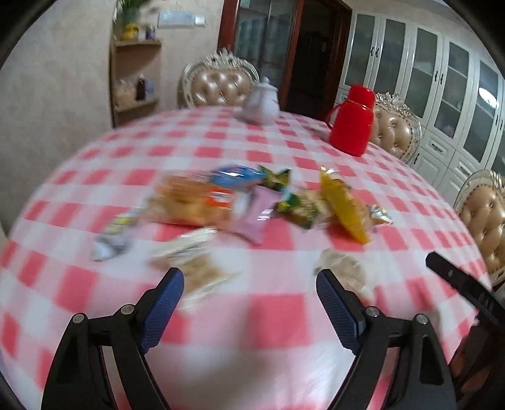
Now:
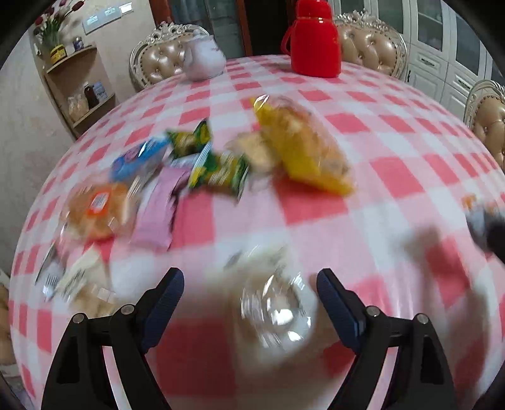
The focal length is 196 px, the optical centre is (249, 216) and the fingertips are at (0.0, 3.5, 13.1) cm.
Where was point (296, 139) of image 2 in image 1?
[351, 204]
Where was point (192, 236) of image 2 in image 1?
[277, 243]
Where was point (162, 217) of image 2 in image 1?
[258, 224]
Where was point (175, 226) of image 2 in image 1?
[264, 233]
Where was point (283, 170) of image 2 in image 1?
[336, 220]
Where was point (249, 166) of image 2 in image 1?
[316, 212]
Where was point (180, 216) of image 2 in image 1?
[267, 228]
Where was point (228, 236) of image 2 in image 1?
[302, 249]
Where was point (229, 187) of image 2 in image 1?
[305, 220]
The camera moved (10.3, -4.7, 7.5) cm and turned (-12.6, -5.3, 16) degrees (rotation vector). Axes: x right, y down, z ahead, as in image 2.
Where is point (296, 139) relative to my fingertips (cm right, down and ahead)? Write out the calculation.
In image 1: (351, 204)
Lens distortion: too large to triangulate
Estimated depth ≈ 13.6 cm
Right of the camera ≈ 3.6 cm
Down from the camera ≈ -5.8 cm
From the fingertips = (right, down, depth) − fingertips = (3.6, -5.8, 13.6) − (0.0, 3.5, 13.1) = (3.6, -9.3, 0.5) cm
If I closed now, would that point be between the fingertips? no
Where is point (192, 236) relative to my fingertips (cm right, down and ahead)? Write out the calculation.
In image 1: (277, 243)
Lens distortion: small
With the camera's turn undone = (277, 243) rotated by (12.6, 5.3, -16) degrees = (296, 189)
Shift in x = 296 − 192 = 104 px
Pixels from centre = 296 − 249 = 47 px
Depth = (focal length × move right − pixels from centre × move ahead) / shift = (196 × 10.3 − 47 × 7.5) / 104 = (2018.8 − 352.5) / 104 = 1666.3 / 104 = 16.0 cm
Right of the camera = (x − centre x) × depth / focal length = (192 − 249) × 16.0 / 196 = -4.7 cm
Down from the camera = (y − centre y) × depth / focal length = (236 − 216) × 16.0 / 196 = 1.6 cm
From the fingertips = (right, down, depth) − fingertips = (-4.7, 1.6, 16.0) − (0.0, 3.5, 13.1) = (-4.7, -1.9, 2.9) cm
If I closed now, would that point be between the fingertips? no
